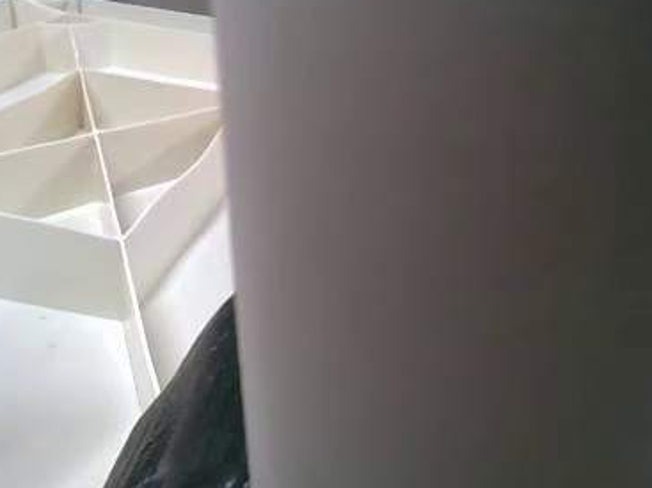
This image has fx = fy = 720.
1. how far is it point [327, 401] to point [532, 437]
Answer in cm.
1.7 cm.
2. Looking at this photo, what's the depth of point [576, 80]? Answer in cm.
4.5 cm.
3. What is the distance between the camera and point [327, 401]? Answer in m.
0.061 m.
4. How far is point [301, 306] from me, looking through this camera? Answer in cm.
6.1 cm.
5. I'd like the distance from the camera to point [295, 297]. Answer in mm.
61 mm.
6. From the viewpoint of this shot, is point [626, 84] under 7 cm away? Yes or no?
Yes.
